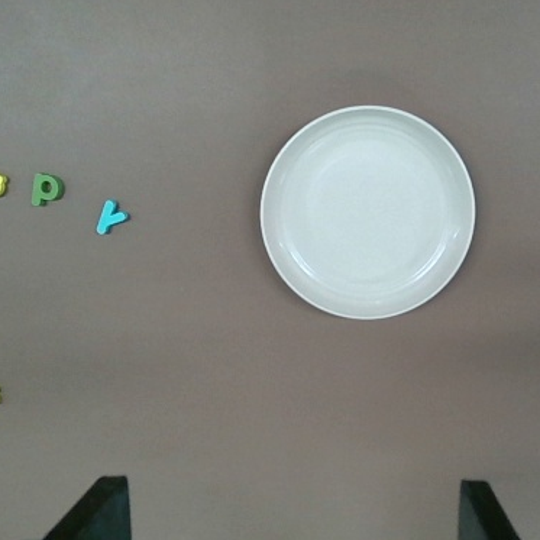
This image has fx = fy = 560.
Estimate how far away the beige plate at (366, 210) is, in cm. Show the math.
Physical size ≈ 20.0 cm
Edges: (259, 213), (475, 213)
Size in pixels = 475 - 259 = 216 px
Depth = focal length × physical size / size in pixels = 560 × 20.0 / 216 = 51.9 cm
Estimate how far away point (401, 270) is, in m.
0.552
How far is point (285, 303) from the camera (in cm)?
56.9
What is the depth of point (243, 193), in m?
0.540
